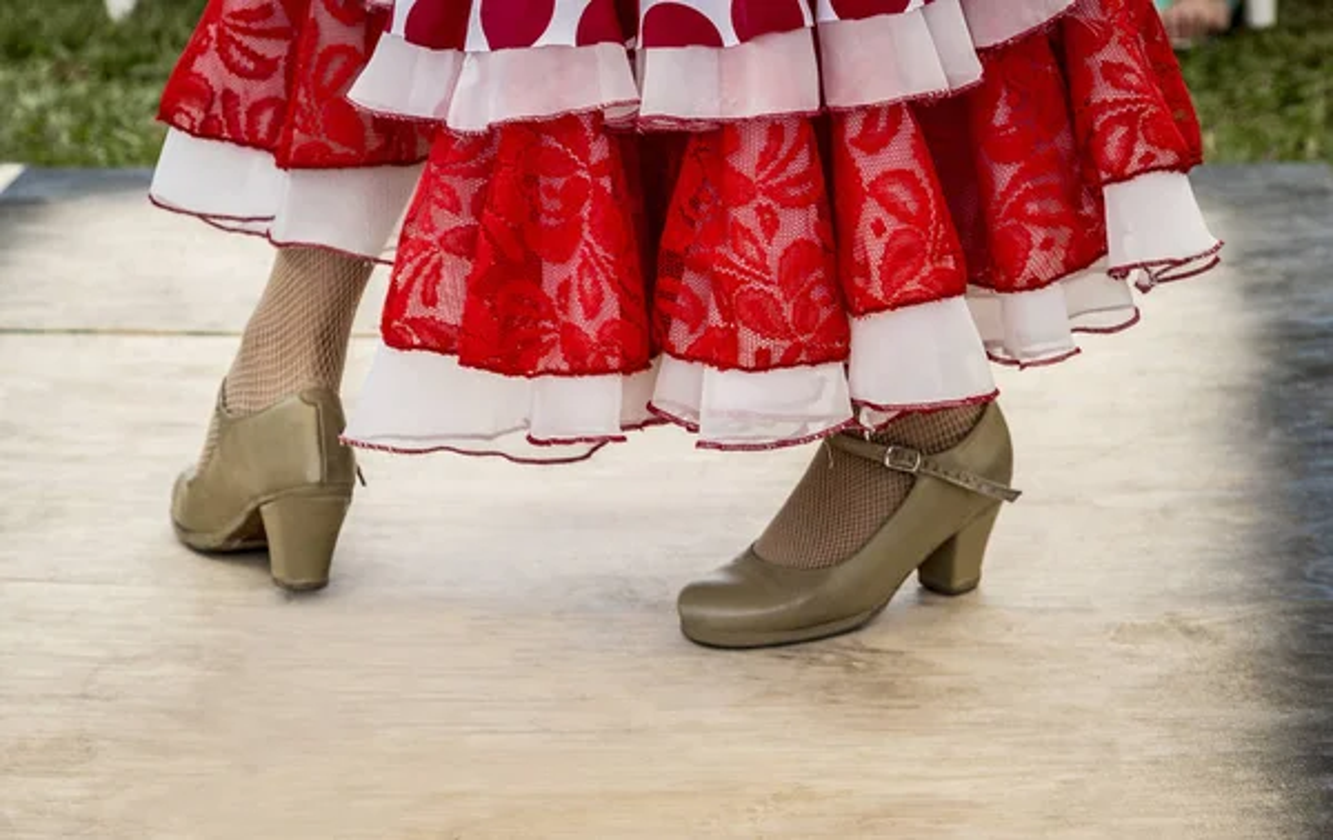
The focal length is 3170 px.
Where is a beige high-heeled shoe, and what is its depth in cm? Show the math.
Pixel: (883, 561)
Opposite edges: (696, 641), (1011, 467)
Apparent size = sqrt((1011 - 696)^2 + (641 - 467)^2) = 360 px
Real size: about 22.6 cm
Distance = focal length * real size / apparent size = 3170 * 22.6 / 360 = 199.0 cm
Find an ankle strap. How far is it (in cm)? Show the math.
Pixel: (923, 467)
Opposite edges: (829, 438), (1018, 496)
Apparent size = sqrt((1018 - 829)^2 + (496 - 438)^2) = 198 px
Real size: about 12.4 cm
Distance = focal length * real size / apparent size = 3170 * 12.4 / 198 = 198.5 cm
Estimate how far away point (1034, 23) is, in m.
1.835
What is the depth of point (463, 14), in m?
1.829
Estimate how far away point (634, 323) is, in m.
1.837
